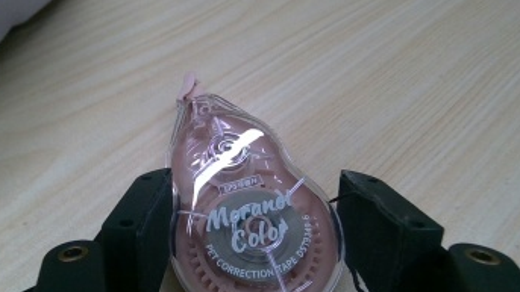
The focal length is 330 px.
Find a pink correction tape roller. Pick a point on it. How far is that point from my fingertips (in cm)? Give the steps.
Where the fingertips would meet: pixel (257, 200), depth ≈ 11.4 cm
Pink correction tape roller: pixel (256, 247), depth ≈ 8.5 cm
Forward = object depth - fingertip depth = 8.5 - 11.4 = -2.9 cm
Right of the fingertips ≈ -0.2 cm
Down from the fingertips ≈ 1.0 cm
Total distance = sqrt(forward^2 + right^2 + down^2) = sqrt((-2.9)^2 + (-0.2)^2 + 1.0^2) = 3.1 cm
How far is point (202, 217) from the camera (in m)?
0.089
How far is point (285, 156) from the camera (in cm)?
10.0
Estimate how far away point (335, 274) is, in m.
0.086
